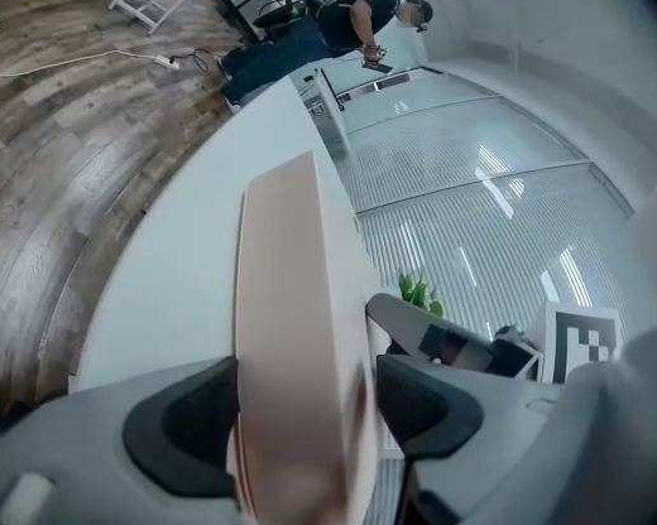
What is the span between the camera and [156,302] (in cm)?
6.6

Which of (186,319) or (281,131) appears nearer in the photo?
(186,319)

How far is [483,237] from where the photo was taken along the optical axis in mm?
706

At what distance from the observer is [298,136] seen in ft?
1.062

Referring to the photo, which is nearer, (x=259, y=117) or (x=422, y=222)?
(x=259, y=117)

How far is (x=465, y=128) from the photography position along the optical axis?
1092 millimetres

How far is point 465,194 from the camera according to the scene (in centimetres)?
84.0

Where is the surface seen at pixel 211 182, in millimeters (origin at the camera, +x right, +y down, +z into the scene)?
(-80, -57, 114)

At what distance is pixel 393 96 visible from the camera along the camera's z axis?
180.5cm

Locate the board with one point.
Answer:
(297, 323)

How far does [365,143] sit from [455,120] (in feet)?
2.509

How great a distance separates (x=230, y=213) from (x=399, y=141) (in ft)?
5.149

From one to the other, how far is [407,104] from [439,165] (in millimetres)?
1200

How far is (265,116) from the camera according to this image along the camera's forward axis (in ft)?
0.701

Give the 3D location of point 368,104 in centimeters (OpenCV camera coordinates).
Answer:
(50.5, -190.6, 191.1)

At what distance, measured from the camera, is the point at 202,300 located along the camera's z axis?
90 millimetres

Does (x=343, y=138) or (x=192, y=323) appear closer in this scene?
(x=192, y=323)

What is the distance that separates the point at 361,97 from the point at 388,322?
10.039 ft
